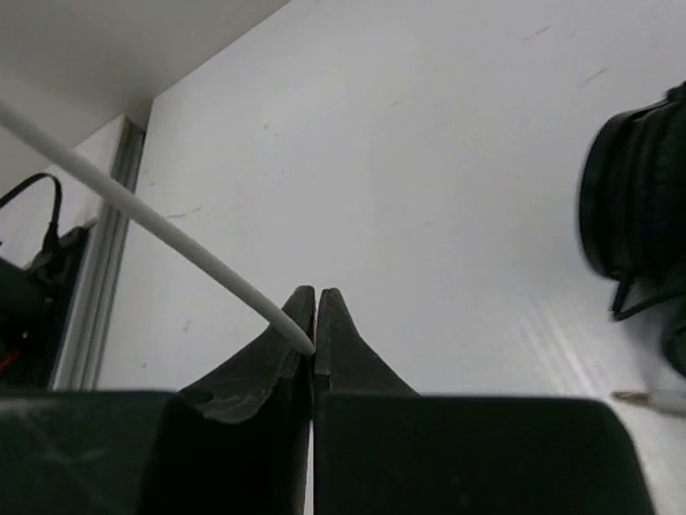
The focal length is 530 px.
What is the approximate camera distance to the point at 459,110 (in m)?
0.333

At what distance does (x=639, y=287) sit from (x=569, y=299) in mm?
43

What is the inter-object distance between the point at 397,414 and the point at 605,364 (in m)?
0.203

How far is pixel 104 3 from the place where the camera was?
56.1cm

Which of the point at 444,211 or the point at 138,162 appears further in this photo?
the point at 138,162

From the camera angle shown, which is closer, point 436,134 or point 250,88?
point 436,134

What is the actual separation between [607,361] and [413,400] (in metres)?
0.203

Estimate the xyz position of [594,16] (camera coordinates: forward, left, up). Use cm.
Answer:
(31.4, -15.3, 14.6)

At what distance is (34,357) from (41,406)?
46.3 cm

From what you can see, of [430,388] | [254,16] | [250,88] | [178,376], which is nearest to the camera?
[430,388]

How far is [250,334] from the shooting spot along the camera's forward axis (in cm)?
32.4

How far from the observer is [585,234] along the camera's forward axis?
189 millimetres

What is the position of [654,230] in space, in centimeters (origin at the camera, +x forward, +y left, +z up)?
(17.0, -10.0, 0.9)

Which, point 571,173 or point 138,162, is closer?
point 571,173

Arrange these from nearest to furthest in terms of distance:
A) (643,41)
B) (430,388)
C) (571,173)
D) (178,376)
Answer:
(430,388) → (571,173) → (643,41) → (178,376)

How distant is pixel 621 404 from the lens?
7.76 inches

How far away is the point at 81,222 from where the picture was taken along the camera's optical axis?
1.761 feet

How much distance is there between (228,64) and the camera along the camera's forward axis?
57.7 centimetres

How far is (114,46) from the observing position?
0.595 m

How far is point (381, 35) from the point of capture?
1.431 ft

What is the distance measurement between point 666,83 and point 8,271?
0.481m

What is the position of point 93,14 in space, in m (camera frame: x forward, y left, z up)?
(0.567, 0.276, 0.269)

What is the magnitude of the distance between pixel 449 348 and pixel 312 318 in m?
0.145
